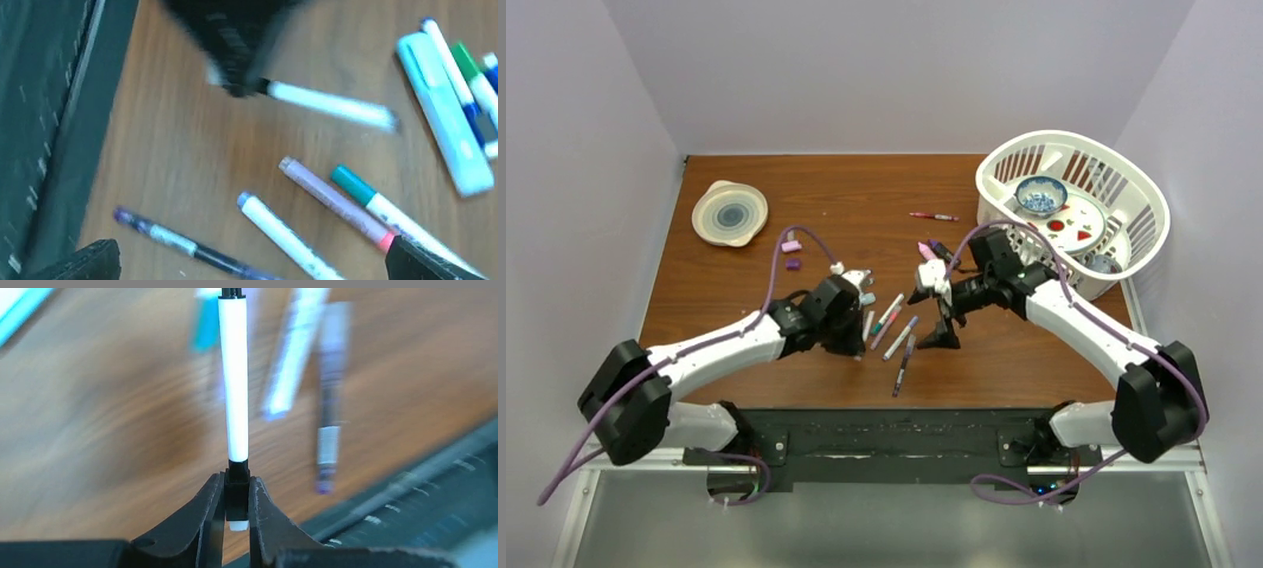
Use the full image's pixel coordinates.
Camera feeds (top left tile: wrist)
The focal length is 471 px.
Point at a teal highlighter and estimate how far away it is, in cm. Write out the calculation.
Pixel: (443, 116)
Edge pixels: (410, 34), (479, 192)
Apparent span = √((479 − 410)² + (192 − 34)²) = 172 px
Actual span ≈ 11.8 cm
Depth = focal length × actual span / apparent span = 471 × 11.8 / 172 = 32.3 cm
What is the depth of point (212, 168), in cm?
31.6
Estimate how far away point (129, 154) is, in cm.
32.1
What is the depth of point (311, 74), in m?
0.334
